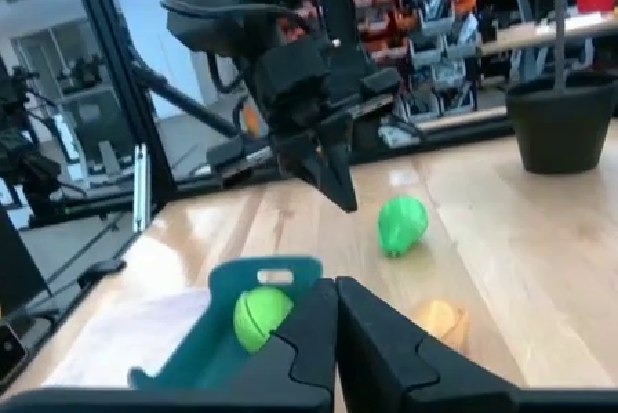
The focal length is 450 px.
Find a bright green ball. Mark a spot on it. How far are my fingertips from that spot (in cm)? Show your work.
Where the fingertips would meet: at (332, 295), depth ≈ 10.9 cm
Bright green ball: at (402, 224), depth ≈ 43.6 cm
Forward = object depth - fingertip depth = 43.6 - 10.9 = 32.7 cm
Right of the fingertips ≈ 10.0 cm
Down from the fingertips ≈ -1.3 cm
Total distance = sqrt(forward^2 + right^2 + down^2) = sqrt(32.7^2 + 10.0^2 + (-1.3)^2) = 34.2 cm
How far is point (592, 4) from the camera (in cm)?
222.0
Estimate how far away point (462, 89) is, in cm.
217.9
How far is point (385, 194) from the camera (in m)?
0.59
